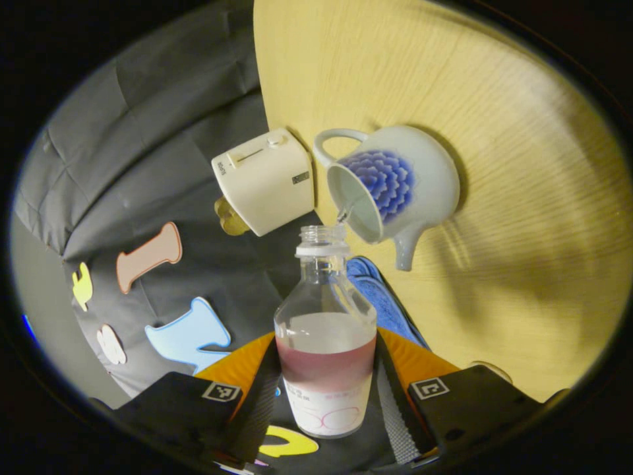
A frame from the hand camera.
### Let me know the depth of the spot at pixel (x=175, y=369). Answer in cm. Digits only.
41.2

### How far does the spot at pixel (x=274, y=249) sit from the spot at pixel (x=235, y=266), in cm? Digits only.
11.4

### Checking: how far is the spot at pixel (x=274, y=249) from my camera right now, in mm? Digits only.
520

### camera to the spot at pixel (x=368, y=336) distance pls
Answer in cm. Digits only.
10.3

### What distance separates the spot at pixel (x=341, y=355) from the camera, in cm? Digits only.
9.5

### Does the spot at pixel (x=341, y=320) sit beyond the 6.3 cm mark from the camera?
yes

